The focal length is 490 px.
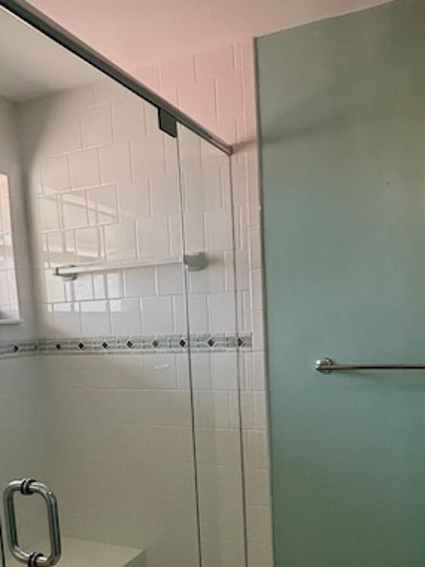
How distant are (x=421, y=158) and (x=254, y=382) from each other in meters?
0.87

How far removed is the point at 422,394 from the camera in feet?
4.85

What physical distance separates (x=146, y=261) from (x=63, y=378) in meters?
0.58

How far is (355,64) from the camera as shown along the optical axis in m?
1.67

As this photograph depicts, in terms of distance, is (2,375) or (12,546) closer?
(12,546)

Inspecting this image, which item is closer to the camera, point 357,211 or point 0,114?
point 357,211

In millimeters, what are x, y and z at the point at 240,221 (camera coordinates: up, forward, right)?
(189, 1779, 102)

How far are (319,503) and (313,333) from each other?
0.59 metres

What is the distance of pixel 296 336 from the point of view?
165 centimetres

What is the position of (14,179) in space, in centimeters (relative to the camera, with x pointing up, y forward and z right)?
(36, 200, -75)

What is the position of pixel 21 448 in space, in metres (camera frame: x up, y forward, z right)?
(-0.62, 1.72, -0.70)

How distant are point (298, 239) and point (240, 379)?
0.52 meters

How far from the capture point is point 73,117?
2.04 m

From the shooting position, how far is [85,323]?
6.35 ft

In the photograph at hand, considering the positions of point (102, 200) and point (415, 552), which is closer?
point (415, 552)

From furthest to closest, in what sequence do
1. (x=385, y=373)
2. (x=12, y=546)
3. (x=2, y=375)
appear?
(x=2, y=375), (x=385, y=373), (x=12, y=546)

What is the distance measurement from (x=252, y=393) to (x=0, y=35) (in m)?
1.38

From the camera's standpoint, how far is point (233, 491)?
1.71 metres

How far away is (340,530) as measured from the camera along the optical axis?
1.53 meters

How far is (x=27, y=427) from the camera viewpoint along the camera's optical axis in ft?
5.88

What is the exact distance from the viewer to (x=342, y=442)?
1560mm

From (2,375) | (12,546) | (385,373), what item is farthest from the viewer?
(2,375)

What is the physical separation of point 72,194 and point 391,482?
1579 millimetres
